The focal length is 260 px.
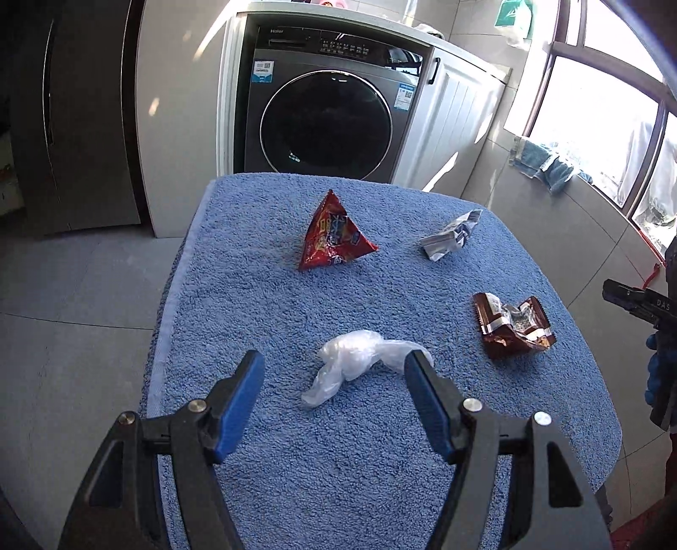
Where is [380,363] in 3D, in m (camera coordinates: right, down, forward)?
(0.039, 0.066, 0.211)

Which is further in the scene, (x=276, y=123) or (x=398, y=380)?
(x=276, y=123)

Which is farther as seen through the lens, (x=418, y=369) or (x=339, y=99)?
(x=339, y=99)

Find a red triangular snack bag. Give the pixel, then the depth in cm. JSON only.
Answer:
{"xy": [332, 237], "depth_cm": 27.7}

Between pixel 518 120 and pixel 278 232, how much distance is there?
120.9 cm

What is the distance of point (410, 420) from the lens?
0.179 metres

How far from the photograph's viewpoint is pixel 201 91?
567 mm

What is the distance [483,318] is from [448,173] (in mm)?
1043

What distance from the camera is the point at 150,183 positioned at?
751 millimetres

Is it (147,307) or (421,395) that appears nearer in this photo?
(421,395)

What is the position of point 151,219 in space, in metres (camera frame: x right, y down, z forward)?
(-0.766, -0.273, 0.865)

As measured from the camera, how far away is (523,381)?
0.219m

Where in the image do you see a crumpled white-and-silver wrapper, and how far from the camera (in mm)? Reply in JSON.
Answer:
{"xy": [453, 235], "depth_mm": 294}

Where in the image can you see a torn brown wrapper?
(512, 324)

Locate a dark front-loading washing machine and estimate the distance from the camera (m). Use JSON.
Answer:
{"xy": [326, 127], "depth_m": 0.804}

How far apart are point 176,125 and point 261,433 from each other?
926mm

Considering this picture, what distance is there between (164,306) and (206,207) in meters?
0.174

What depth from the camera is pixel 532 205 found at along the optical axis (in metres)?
0.748

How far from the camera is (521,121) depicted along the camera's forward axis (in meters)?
0.770

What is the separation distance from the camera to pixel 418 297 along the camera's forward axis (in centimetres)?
27.7

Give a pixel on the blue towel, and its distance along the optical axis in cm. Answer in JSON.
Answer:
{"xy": [262, 305], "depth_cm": 23.0}

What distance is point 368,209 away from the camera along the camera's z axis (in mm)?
385
